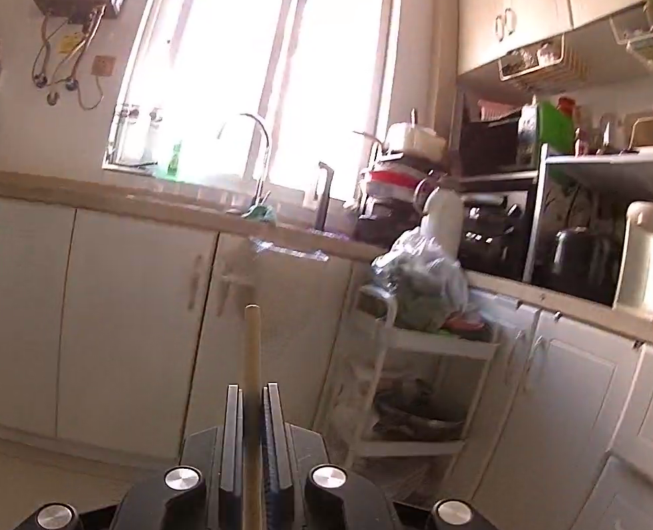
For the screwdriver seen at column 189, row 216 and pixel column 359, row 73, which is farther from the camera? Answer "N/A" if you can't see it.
N/A
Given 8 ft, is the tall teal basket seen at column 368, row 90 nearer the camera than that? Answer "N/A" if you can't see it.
N/A
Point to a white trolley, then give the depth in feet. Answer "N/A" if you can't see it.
column 414, row 386, 3.6 ft
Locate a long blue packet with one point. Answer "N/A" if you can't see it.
N/A
